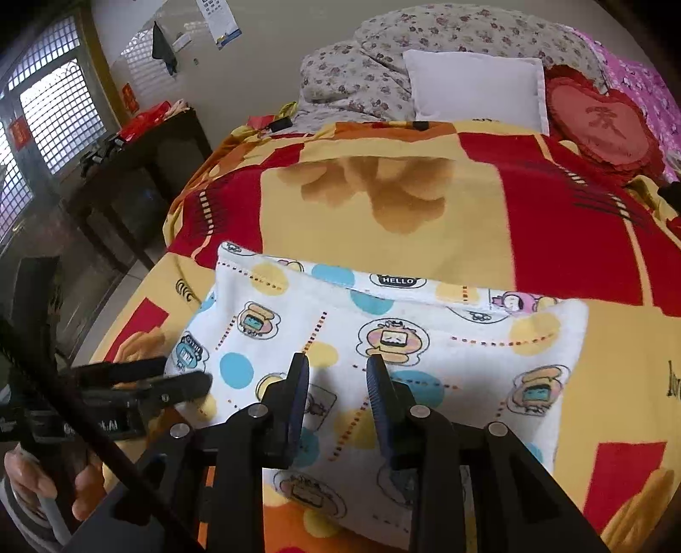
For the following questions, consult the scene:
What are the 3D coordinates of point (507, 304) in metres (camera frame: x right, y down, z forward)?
(0.100, 0.007, 0.129)

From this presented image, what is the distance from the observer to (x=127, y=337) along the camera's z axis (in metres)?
0.262

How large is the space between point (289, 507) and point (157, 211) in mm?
2333

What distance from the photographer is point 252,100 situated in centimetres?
108.5

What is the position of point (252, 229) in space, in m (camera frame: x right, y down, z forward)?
(-0.098, -0.074, 0.291)

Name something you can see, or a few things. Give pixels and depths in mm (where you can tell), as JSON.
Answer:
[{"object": "red heart cushion", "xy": [600, 123]}, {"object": "garment", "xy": [468, 340], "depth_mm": 127}, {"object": "flowered quilt", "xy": [383, 55]}, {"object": "white pillow", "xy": [477, 94], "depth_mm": 425}, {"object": "dark table", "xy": [141, 162], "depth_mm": 1093}]

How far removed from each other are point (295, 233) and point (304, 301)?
10.4 centimetres

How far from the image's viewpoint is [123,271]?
5.152 ft

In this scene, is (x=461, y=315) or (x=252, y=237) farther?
(x=252, y=237)

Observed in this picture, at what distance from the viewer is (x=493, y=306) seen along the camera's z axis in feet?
0.436

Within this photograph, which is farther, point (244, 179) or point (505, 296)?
point (244, 179)

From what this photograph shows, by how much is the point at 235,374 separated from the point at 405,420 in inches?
4.62

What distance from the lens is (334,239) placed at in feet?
0.752

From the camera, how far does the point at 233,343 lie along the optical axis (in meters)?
0.165

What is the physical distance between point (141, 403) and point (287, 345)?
0.314 feet

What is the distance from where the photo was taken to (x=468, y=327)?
132 mm

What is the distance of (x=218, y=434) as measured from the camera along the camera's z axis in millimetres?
69

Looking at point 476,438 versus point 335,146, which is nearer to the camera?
point 476,438
